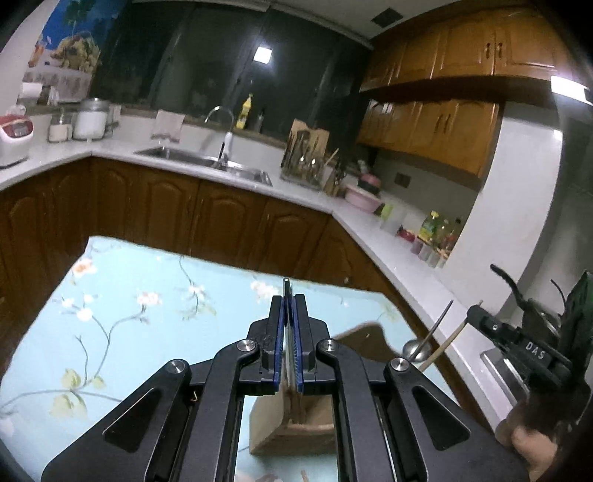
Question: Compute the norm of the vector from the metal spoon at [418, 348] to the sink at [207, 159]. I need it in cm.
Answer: 149.3 cm

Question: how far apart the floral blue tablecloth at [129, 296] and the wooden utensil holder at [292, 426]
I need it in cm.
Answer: 32.8 cm

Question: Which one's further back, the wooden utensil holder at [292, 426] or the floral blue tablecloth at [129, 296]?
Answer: the floral blue tablecloth

